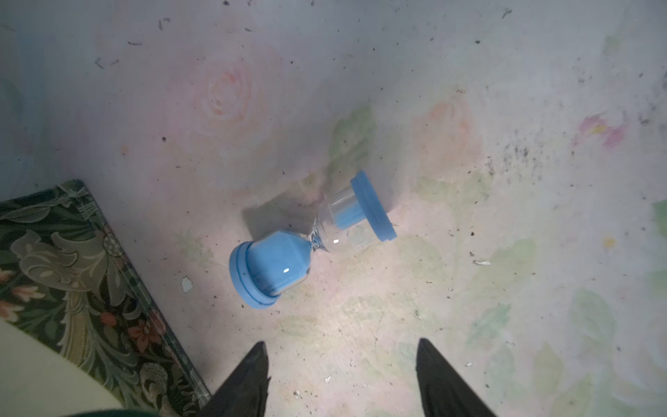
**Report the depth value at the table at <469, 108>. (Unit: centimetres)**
About 15cm.

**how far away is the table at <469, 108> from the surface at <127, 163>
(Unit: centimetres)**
About 25cm.

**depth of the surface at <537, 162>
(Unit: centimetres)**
About 15cm.

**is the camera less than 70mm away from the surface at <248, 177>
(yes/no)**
No.

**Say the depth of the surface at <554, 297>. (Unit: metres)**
About 0.17m.

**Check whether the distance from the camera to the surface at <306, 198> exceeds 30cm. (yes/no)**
No.

